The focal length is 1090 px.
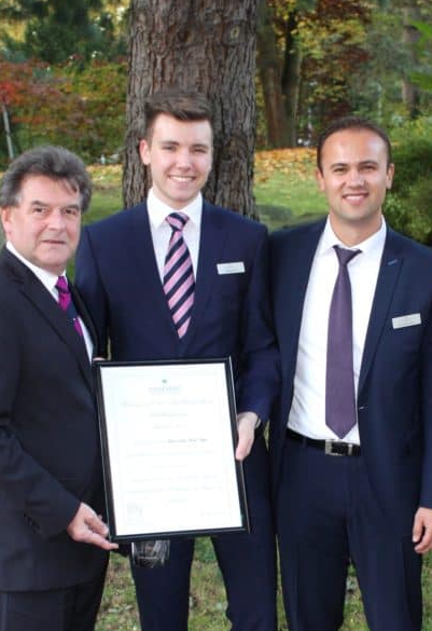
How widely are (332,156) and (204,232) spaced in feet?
1.75

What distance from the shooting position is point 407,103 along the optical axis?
86.2 ft

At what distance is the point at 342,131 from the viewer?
3909 mm

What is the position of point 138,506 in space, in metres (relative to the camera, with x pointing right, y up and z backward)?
(-0.26, -0.63, -3.58)

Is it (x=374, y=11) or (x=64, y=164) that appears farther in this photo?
(x=374, y=11)

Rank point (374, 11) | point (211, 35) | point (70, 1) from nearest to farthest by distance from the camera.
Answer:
point (211, 35), point (70, 1), point (374, 11)

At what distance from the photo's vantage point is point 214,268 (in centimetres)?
392

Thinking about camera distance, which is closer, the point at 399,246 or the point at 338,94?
the point at 399,246

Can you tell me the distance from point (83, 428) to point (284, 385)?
2.65 ft

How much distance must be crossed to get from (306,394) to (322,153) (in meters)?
0.88

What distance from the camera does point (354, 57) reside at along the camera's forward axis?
29.4m

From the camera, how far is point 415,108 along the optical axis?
22.7 m

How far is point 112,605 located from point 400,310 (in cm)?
277

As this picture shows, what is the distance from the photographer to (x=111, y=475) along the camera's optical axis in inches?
140

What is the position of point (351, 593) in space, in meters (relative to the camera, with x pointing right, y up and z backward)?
(0.75, -1.54, -5.93)

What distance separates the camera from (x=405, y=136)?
38.0ft

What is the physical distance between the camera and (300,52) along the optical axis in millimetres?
28417

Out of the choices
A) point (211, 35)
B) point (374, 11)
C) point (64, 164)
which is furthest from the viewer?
point (374, 11)

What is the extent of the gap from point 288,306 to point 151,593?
45.6 inches

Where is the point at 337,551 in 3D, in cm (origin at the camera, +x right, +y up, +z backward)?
(46, -89, -403)

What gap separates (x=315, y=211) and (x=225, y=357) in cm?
1128

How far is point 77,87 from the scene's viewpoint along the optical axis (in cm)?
2266

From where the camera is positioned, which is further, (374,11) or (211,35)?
(374,11)
